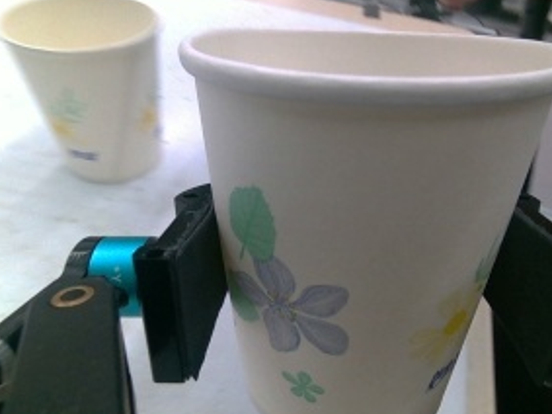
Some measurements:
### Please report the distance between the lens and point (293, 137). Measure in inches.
2.2

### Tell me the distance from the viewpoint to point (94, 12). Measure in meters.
0.234

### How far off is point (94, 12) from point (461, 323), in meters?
0.239

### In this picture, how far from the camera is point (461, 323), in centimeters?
8.1

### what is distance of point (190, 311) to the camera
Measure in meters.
0.080

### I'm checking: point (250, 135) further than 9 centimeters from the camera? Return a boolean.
false

